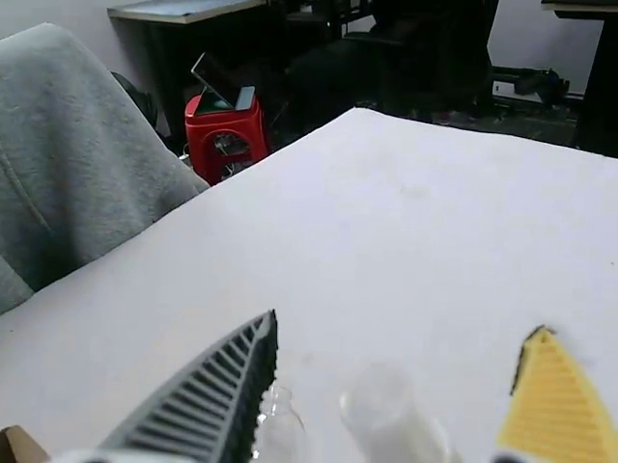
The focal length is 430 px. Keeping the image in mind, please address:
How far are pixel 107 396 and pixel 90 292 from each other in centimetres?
10.6

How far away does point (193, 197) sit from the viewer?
461 mm

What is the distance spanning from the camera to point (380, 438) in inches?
8.94

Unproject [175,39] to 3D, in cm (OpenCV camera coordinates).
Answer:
(-47.2, -67.4, 152.9)

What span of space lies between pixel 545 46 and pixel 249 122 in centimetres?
105.2

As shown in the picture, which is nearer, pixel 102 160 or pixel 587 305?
pixel 587 305

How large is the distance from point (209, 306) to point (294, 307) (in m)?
0.063

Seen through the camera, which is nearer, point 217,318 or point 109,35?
point 217,318

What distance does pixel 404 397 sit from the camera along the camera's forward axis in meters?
0.243

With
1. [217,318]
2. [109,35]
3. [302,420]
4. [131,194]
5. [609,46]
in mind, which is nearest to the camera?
[302,420]

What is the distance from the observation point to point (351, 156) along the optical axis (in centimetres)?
46.3

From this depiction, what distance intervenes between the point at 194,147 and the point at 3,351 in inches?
40.41

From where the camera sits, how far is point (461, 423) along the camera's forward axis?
0.228 metres

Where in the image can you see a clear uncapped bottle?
[385,415]

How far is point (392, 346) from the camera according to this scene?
27.0 cm

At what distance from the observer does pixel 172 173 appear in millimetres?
446

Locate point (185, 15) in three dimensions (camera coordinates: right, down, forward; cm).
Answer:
(-38.1, -66.2, 134.0)

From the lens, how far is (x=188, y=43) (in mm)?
1555
